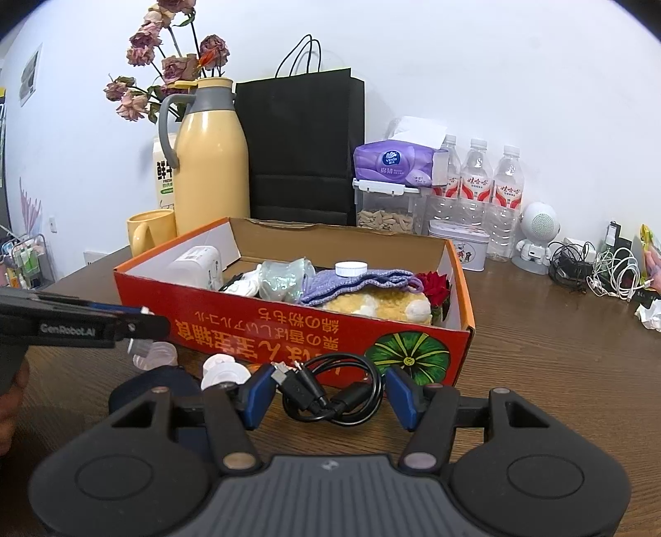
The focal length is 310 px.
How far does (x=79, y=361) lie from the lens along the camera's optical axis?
232 mm

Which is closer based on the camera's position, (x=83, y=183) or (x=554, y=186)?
(x=554, y=186)

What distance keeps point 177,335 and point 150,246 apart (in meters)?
0.279

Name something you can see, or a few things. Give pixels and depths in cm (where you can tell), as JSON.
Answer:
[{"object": "white lid", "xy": [225, 370], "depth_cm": 22.2}, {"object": "jar", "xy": [153, 355], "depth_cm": 21.9}, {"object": "box", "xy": [289, 326], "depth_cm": 21.6}, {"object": "coiled black cable", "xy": [331, 393]}]

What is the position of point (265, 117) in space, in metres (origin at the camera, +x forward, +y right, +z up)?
(0.509, -0.127, 0.349)

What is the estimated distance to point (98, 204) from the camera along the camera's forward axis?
0.900m

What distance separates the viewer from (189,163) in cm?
42.2

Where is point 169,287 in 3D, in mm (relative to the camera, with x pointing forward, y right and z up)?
(234, -137, 9)

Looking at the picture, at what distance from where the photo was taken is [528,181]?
493 mm

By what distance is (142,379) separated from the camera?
175 mm

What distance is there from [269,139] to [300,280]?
1.229 feet

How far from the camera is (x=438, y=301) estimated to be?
288 millimetres

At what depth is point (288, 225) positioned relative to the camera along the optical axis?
42.8cm

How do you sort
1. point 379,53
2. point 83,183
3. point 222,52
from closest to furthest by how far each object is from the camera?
1. point 222,52
2. point 379,53
3. point 83,183

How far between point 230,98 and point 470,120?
45.0 cm

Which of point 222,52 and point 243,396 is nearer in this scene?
point 243,396

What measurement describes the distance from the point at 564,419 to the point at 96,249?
4.846ft

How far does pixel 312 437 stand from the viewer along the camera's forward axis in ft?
0.628
